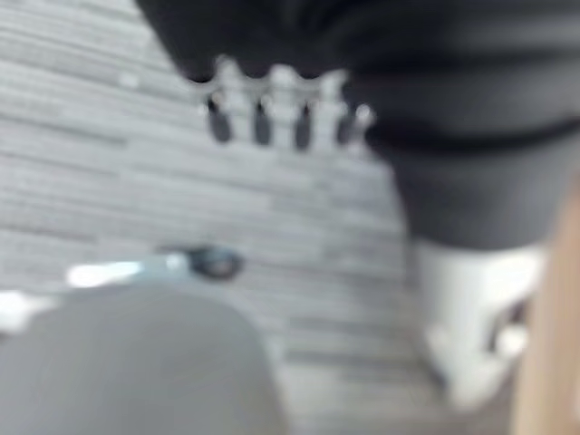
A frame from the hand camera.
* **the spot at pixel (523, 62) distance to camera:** 5.2 centimetres
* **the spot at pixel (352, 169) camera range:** 60.3 centimetres
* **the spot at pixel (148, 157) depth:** 50.0 centimetres
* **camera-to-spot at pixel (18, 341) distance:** 14.3 centimetres
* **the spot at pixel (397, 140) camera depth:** 7.3 centimetres
